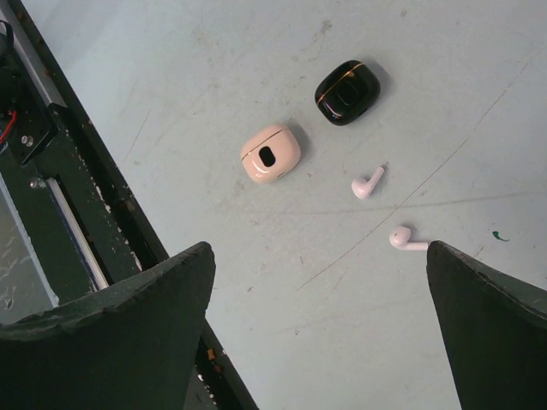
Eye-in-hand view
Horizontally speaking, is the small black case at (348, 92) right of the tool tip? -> Yes
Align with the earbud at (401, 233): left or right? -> The earbud at (401, 233)? right.
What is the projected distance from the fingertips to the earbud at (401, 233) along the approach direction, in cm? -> 8.7 cm ahead.
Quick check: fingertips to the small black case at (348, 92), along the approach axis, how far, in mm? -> It's 184 mm.
